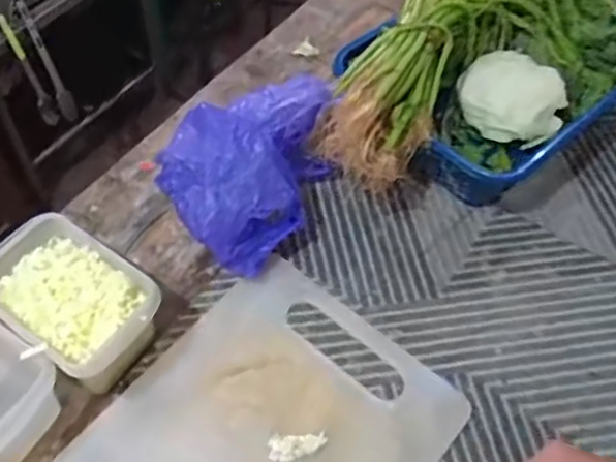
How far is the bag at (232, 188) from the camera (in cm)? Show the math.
Edges: (254, 91), (252, 278)
Real span: about 19.9 cm
Span in the image = sqrt((254 - 252)^2 + (278 - 91)^2) = 187 px
Focal length: about 670 px
Distance = focal length * real span / span in the image = 670 * 19.9 / 187 = 71.3 cm
